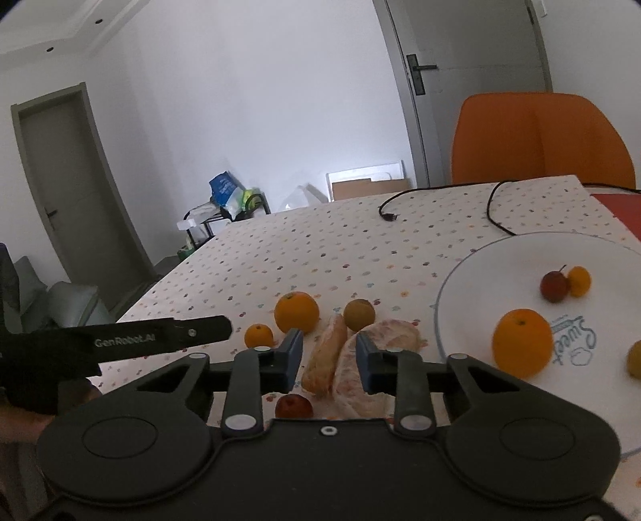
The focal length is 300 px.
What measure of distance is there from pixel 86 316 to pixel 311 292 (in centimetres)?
158.5

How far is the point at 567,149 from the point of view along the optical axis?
0.49 metres

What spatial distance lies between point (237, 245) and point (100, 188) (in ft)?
7.87

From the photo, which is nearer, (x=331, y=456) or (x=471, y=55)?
(x=331, y=456)

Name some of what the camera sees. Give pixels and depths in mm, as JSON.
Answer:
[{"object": "dotted cloth", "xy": [320, 248], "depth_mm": 396}, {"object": "round white plate", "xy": [456, 276], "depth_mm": 210}, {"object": "small dark red fruit", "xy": [294, 405], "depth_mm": 164}, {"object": "tiny orange fruit", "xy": [579, 280], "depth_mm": 177}, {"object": "small orange", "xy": [259, 336], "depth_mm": 244}, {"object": "brownish-green round fruit", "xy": [359, 314], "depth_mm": 235}]

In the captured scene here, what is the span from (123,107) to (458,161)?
2.63 meters

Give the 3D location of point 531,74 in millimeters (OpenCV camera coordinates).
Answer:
(1075, -1022, 1073)

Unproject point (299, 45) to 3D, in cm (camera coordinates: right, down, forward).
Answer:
(-17.3, -125.9, 136.8)

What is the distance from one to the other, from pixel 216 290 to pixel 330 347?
9.07 inches

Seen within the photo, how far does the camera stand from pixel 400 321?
22.1 centimetres

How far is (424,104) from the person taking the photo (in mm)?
1379

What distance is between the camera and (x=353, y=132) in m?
1.59

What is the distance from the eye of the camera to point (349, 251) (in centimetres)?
36.7

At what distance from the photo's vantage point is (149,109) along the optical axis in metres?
1.80

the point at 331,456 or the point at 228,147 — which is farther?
the point at 228,147

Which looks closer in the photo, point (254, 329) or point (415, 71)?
point (254, 329)

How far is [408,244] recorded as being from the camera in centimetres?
34.5

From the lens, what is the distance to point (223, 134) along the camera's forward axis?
1.79 meters
